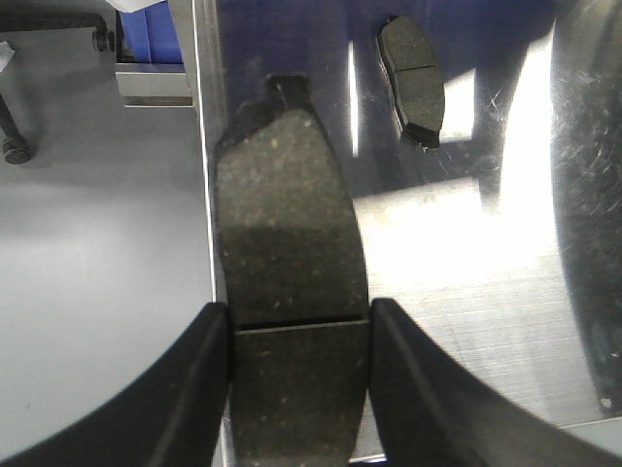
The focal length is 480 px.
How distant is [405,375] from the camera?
0.090 meters

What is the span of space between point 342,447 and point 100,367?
3.430 feet

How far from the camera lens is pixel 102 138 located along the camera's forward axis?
121.5 cm

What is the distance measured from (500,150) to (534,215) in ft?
0.169

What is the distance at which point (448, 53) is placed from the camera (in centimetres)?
36.9

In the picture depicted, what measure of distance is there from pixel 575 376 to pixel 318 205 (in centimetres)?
26.4

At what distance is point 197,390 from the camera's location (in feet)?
0.276

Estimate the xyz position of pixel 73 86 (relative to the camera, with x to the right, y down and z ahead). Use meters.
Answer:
(-0.588, -0.333, 1.259)

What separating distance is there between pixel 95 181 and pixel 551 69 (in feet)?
3.467

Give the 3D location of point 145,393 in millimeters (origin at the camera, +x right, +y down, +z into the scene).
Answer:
(-25, 29, 78)

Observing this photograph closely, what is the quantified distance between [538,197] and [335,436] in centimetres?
27.4

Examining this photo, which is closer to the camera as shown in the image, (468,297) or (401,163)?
(468,297)

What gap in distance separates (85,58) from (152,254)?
580 mm

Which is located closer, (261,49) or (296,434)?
(296,434)

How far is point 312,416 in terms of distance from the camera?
113mm

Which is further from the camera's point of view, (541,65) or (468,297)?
(541,65)

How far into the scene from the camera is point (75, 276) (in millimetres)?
1087

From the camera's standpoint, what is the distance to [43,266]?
1089mm

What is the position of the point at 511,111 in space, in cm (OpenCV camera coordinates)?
(15.5, -7.5, 35.6)

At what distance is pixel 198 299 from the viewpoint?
3.588 feet

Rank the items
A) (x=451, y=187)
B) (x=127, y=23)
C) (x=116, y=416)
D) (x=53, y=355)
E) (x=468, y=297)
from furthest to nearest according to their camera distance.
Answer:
(x=53, y=355), (x=127, y=23), (x=451, y=187), (x=468, y=297), (x=116, y=416)

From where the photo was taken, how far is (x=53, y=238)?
111.3 cm

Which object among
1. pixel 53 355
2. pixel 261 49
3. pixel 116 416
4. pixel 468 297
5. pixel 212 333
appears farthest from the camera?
pixel 53 355
